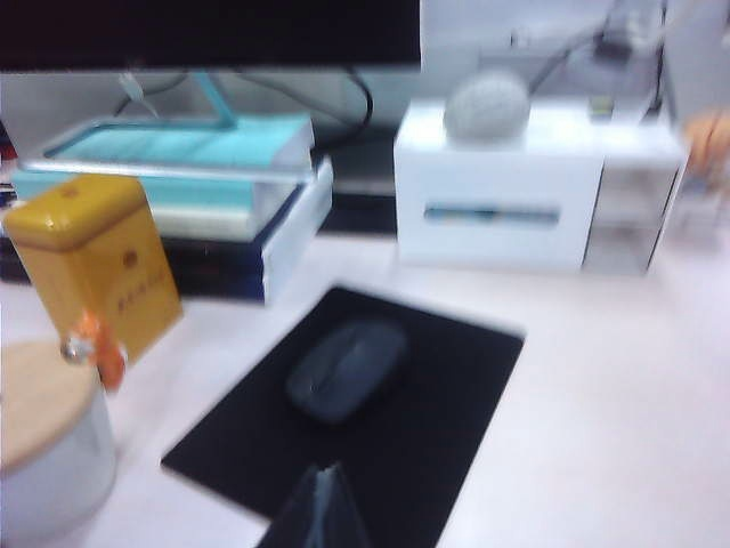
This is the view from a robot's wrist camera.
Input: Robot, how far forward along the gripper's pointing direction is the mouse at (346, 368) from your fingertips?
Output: Roughly 207 millimeters ahead of the tips.
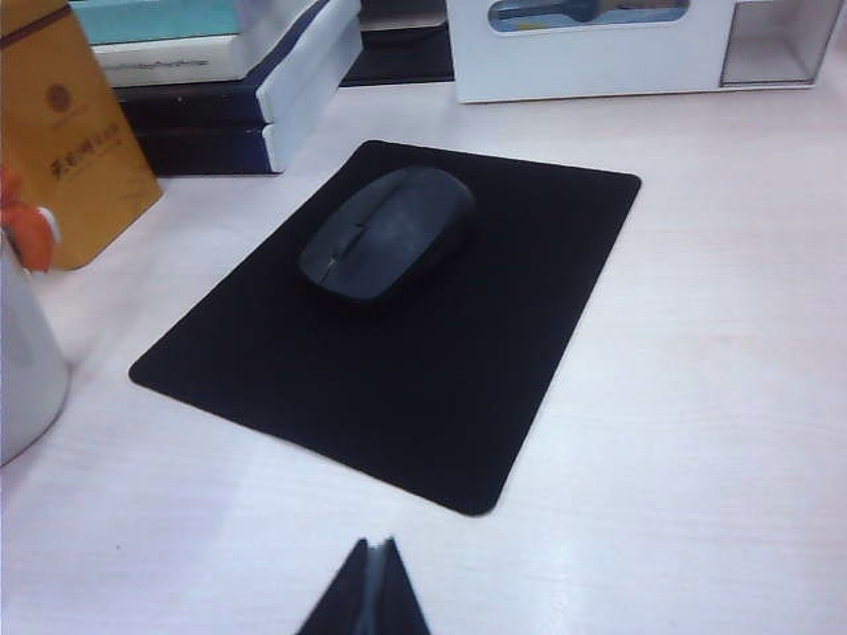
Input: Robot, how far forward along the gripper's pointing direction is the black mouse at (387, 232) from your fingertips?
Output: Roughly 199 millimeters ahead of the tips.
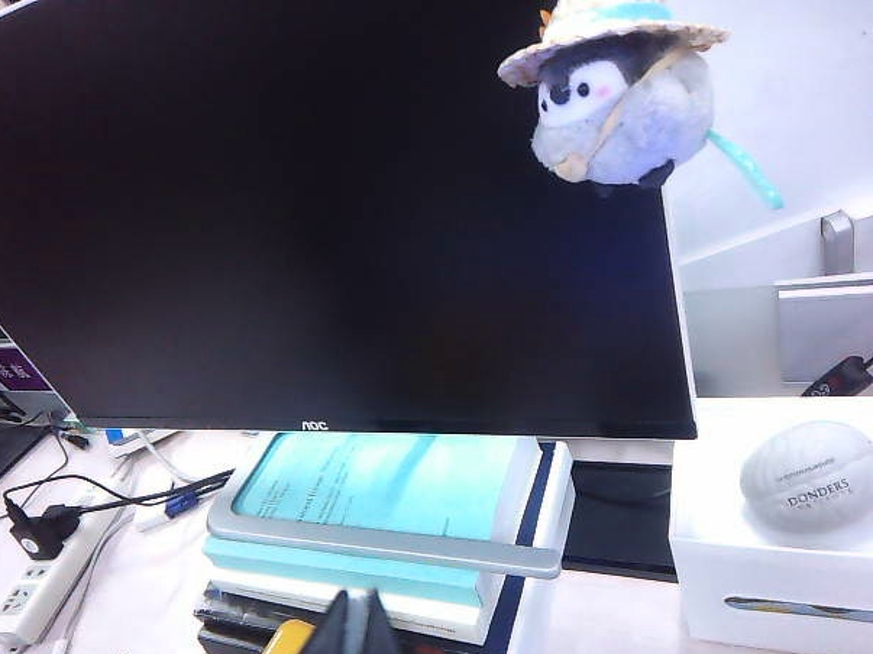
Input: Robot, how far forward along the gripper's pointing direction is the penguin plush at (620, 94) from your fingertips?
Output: Roughly 159 millimeters ahead of the tips.
